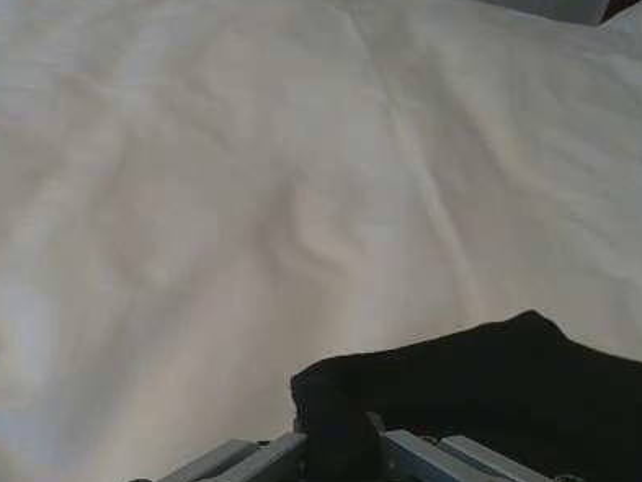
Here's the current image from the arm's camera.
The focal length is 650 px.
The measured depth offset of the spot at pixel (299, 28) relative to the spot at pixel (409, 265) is 362 millimetres.
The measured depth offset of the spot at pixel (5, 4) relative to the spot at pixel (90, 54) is 108 millimetres.
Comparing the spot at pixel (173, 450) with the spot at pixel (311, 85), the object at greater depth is the spot at pixel (311, 85).
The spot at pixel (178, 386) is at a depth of 221 millimetres.
